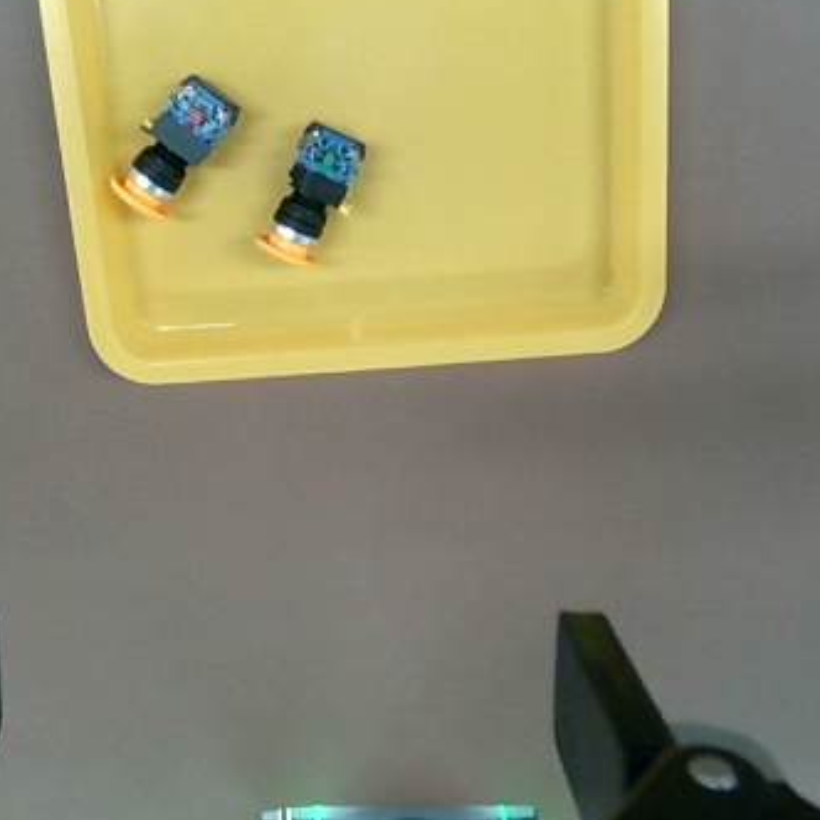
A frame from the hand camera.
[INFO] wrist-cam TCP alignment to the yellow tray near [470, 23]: right by 80 millimeters and up by 163 millimeters
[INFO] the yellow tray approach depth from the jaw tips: 388 millimeters
